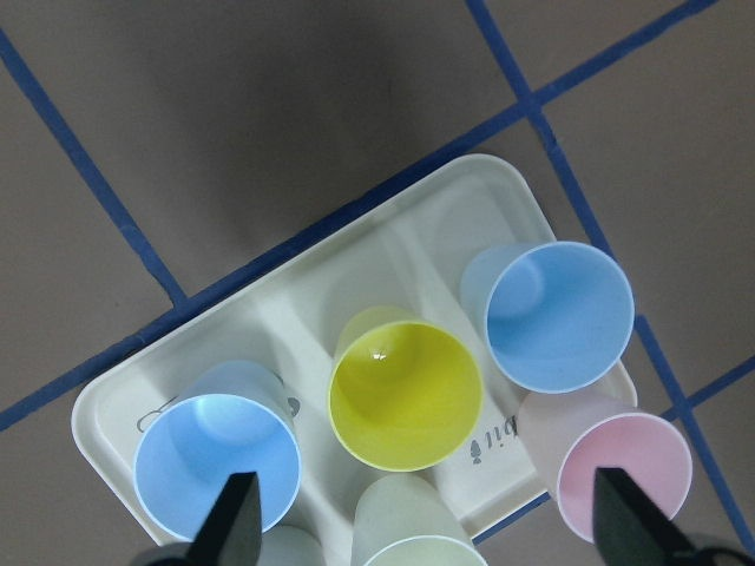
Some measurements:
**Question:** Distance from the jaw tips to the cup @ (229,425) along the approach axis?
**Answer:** 6.5 in

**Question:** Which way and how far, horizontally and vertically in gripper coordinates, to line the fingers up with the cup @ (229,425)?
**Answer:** 4.1 in left, then 1.8 in down

